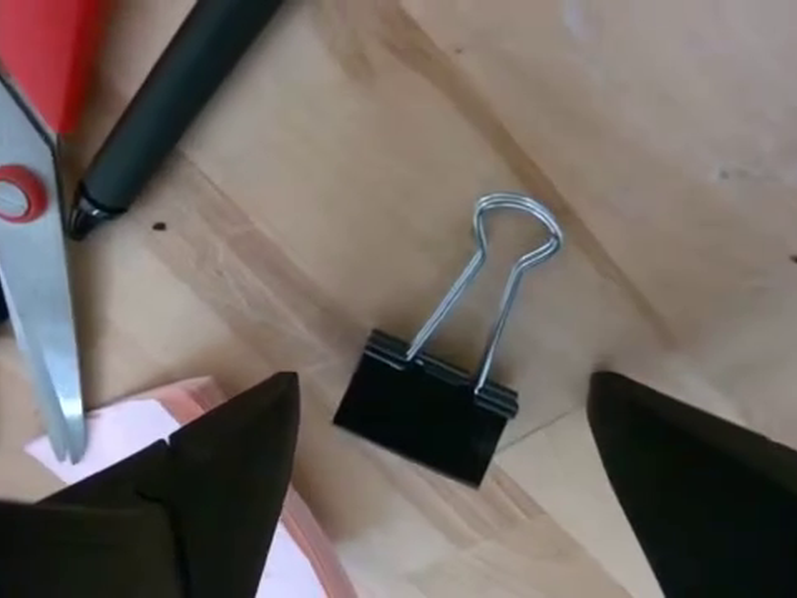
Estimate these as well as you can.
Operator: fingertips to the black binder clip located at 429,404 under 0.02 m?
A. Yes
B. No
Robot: A.
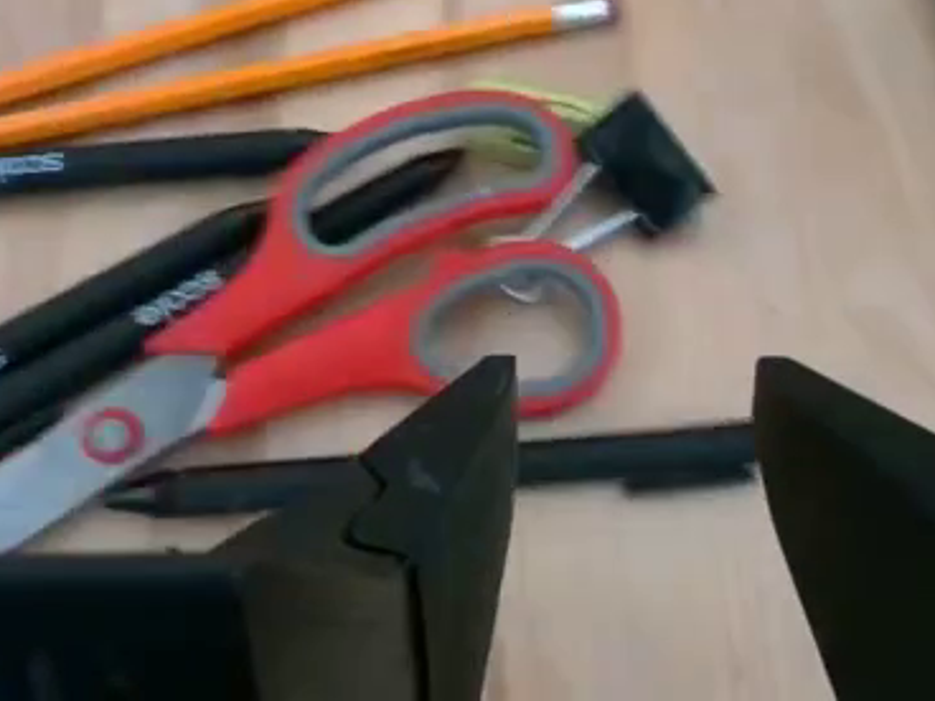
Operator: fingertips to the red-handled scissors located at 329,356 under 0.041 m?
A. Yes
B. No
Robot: B.
